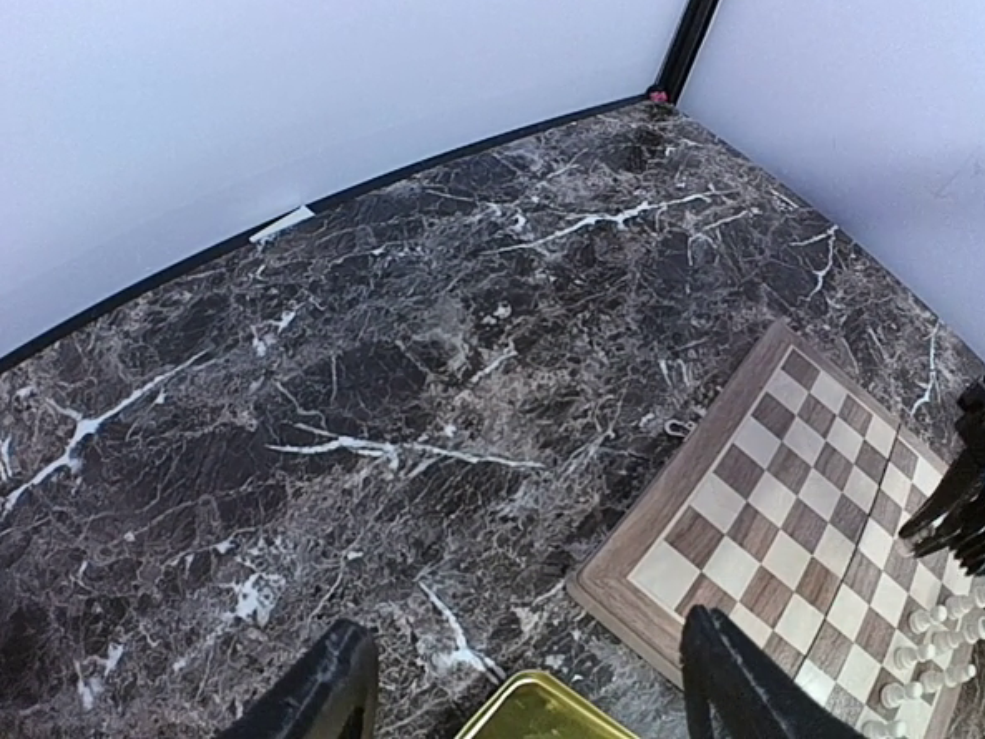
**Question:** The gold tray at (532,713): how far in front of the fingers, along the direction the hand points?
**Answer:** about 93mm

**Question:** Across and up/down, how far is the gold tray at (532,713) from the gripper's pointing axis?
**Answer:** right 5mm, down 194mm

